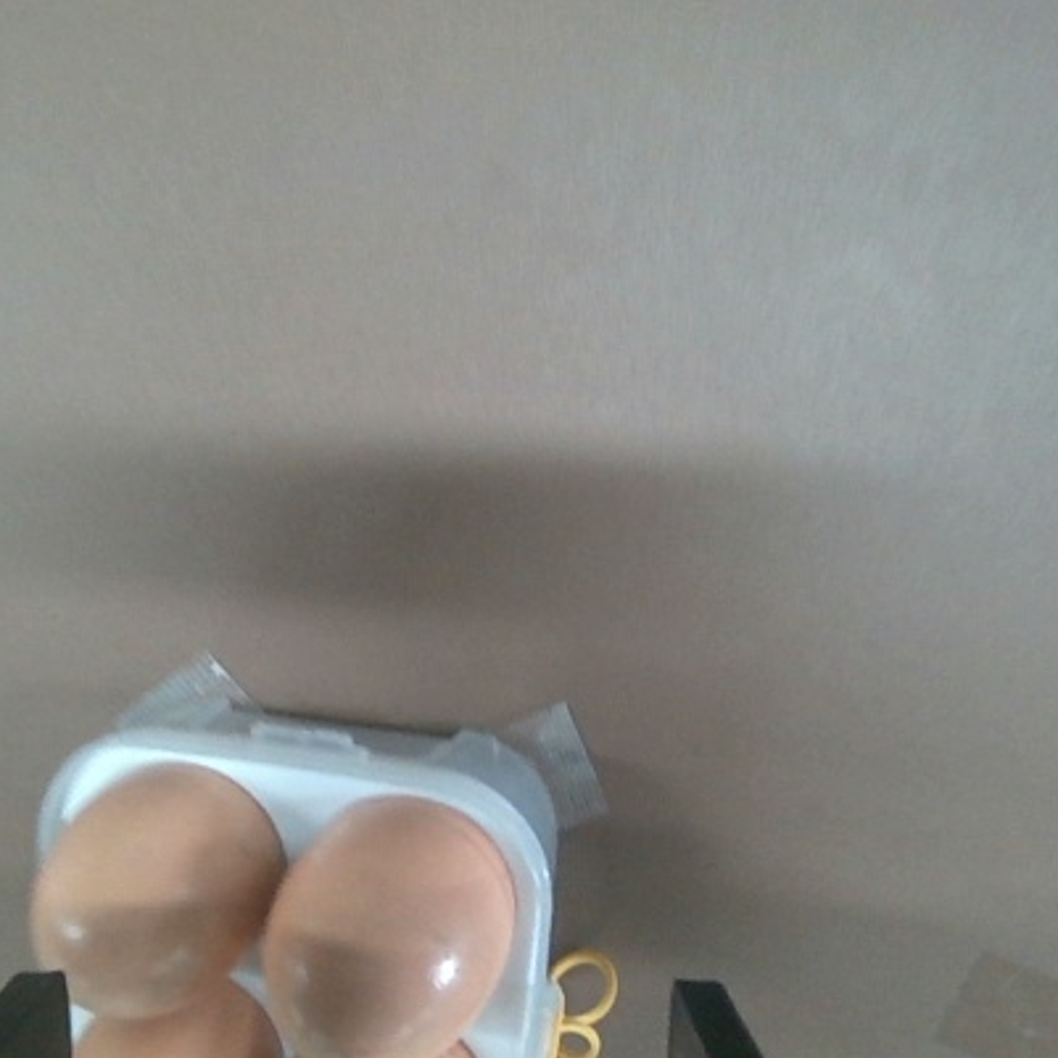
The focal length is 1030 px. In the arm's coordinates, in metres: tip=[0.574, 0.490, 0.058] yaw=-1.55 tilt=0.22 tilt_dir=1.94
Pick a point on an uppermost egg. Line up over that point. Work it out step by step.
Uppermost egg: at (397, 911)
Where the gripper would land: (380, 1001)
Error right in the image ≈ 0.001 m
Error up in the image ≈ 0.012 m
Image right, in the arm's axes = (cos(yaw), sin(yaw)) = (cos(-1.55), sin(-1.55)) = (0.021, -1.000)
Image up, in the arm's axes = (-sin(yaw), cos(yaw)) = (1.000, 0.021)
Move = error right · image right + error up · image up = 0.001 · (0.021, -1.000) + 0.012 · (1.000, 0.021) = (0.012, -0.001) m
Target = tip + move = (0.574, 0.490) + (0.012, -0.001) = (0.586, 0.489) m
Length of the move = √(0.012² + (-0.001)²) = 0.012 m
Lined up to begin with (within 0.02 m)? 0.012 < 0.02, so yes
